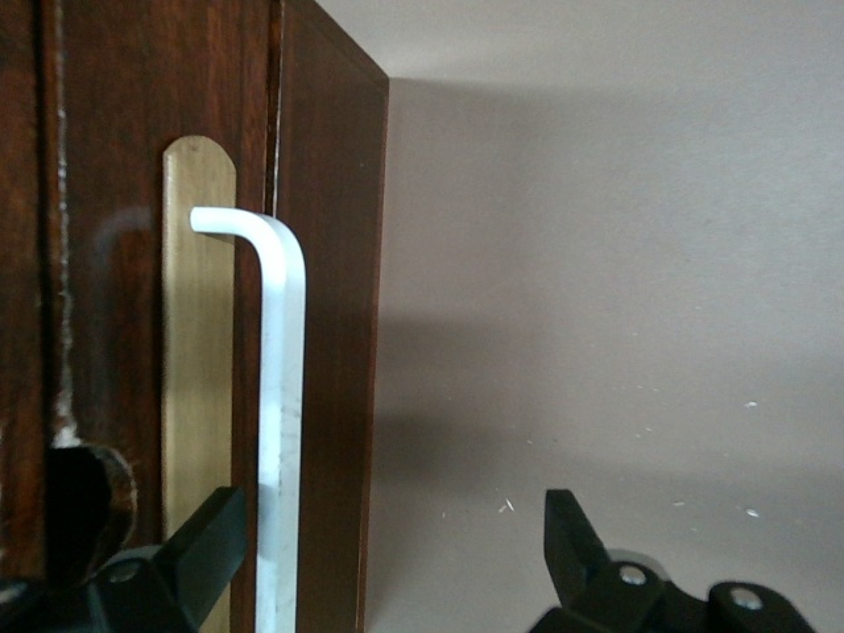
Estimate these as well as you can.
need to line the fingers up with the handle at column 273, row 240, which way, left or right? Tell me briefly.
Confirmed: left.
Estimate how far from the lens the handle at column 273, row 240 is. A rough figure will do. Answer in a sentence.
That's 14 centimeters.
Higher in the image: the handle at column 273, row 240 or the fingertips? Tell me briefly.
In the image, the handle at column 273, row 240 appears higher than the fingertips.
